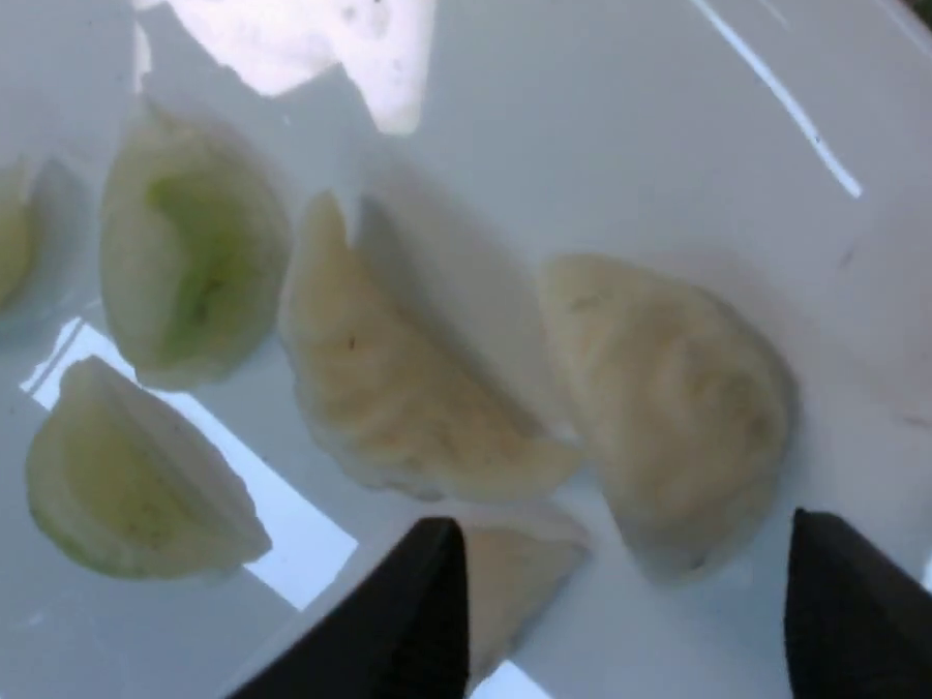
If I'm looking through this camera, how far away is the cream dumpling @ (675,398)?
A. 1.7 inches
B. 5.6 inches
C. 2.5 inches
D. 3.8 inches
B.
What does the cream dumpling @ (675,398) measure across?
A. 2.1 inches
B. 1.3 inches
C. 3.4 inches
B.
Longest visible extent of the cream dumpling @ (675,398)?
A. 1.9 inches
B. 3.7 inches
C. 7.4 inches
A.
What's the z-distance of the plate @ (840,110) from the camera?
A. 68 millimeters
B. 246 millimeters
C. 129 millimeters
C.
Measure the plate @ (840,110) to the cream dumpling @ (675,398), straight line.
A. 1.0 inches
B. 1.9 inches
B.
